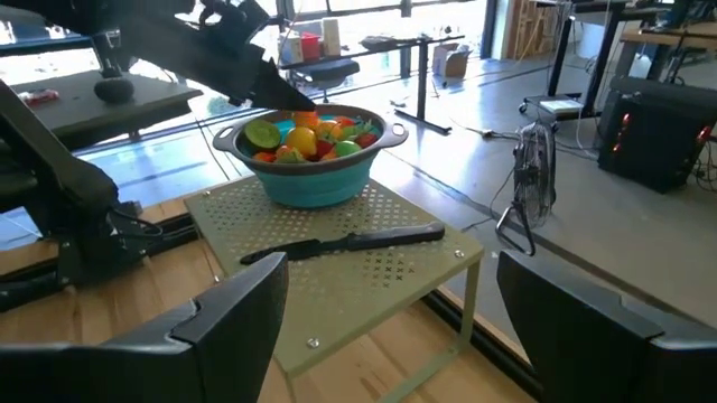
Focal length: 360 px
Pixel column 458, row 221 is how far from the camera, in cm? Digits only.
208.8
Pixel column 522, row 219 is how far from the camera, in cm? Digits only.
177.5
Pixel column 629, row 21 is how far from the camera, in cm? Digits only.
266.8
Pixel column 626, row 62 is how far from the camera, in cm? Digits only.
249.8
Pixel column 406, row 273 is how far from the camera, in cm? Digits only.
35.1
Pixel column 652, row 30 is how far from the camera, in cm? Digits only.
230.1
